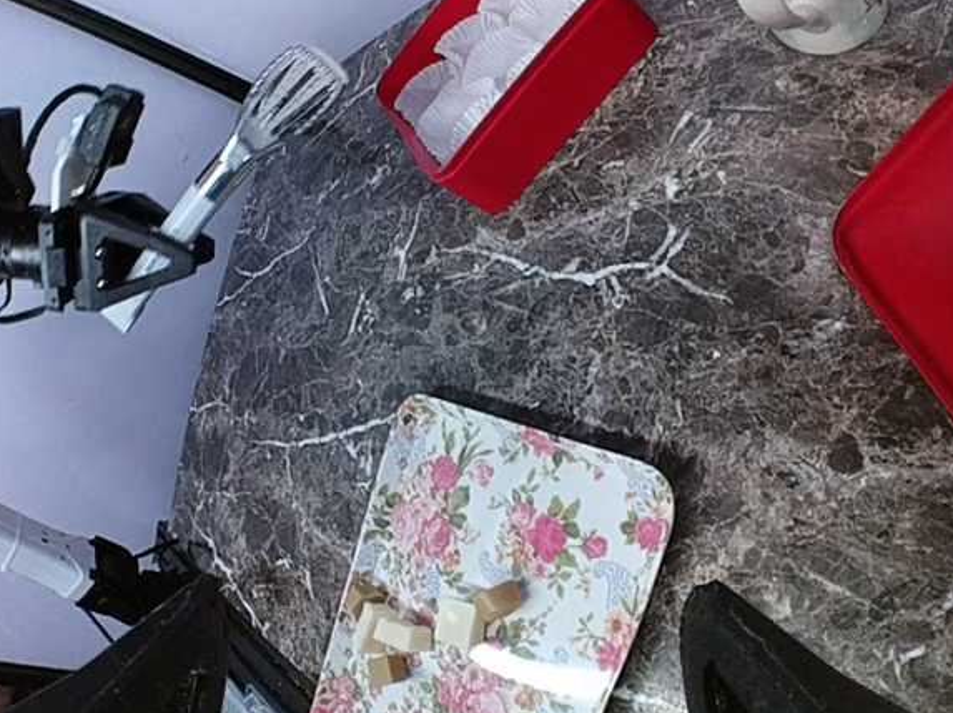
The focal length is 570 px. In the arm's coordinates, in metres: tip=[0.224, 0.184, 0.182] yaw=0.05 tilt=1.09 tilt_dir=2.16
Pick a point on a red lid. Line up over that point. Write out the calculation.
Red lid: pixel (917, 236)
Where the gripper would land: (746, 573)
Offset right in the picture ≈ 0.108 m
Offset up in the picture ≈ 0.122 m
Picture right, in the arm's axes = (cos(yaw), sin(yaw)) = (cos(0.05), sin(0.05)) = (0.999, 0.050)
Picture up, in the arm's axes = (-sin(yaw), cos(yaw)) = (-0.050, 0.999)
Move = offset right × picture right + offset up × picture up = 0.108 × (0.999, 0.050) + 0.122 × (-0.050, 0.999) = (0.102, 0.127) m
Target = tip + move = (0.224, 0.184) + (0.102, 0.127) = (0.326, 0.311) m
Distance to move = √(0.102² + 0.127²) = 0.163 m
Already lined up (within 0.02 m)? 0.163 ≥ 0.02, so no
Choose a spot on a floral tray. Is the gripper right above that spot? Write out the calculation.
Floral tray: pixel (484, 499)
Where the gripper would land: (746, 573)
Offset right in the picture ≈ -0.149 m
Offset up in the picture ≈ 0.055 m
Picture right, in the arm's axes = (cos(yaw), sin(yaw)) = (cos(0.05), sin(0.05)) = (0.999, 0.050)
Picture up, in the arm's axes = (-sin(yaw), cos(yaw)) = (-0.050, 0.999)
Move = offset right × picture right + offset up × picture up = -0.149 × (0.999, 0.050) + 0.055 × (-0.050, 0.999) = (-0.152, 0.047) m
Target = tip + move = (0.224, 0.184) + (-0.152, 0.047) = (0.072, 0.231) m
Distance to move = √((-0.152)² + 0.047²) = 0.159 m
Lined up (within 0.02 m)? 0.159 ≥ 0.02, so no
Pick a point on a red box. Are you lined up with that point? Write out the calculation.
Red box: pixel (609, 34)
Where the gripper would land: (746, 573)
Offset right in the picture ≈ -0.002 m
Offset up in the picture ≈ 0.305 m
Picture right, in the arm's axes = (cos(yaw), sin(yaw)) = (cos(0.05), sin(0.05)) = (0.999, 0.050)
Picture up, in the arm's axes = (-sin(yaw), cos(yaw)) = (-0.050, 0.999)
Move = offset right × picture right + offset up × picture up = -0.002 × (0.999, 0.050) + 0.305 × (-0.050, 0.999) = (-0.017, 0.305) m
Target = tip + move = (0.224, 0.184) + (-0.017, 0.305) = (0.207, 0.489) m
Distance to move = √((-0.017)² + 0.305²) = 0.305 m
Lined up (within 0.02 m)? 0.305 ≥ 0.02, so no
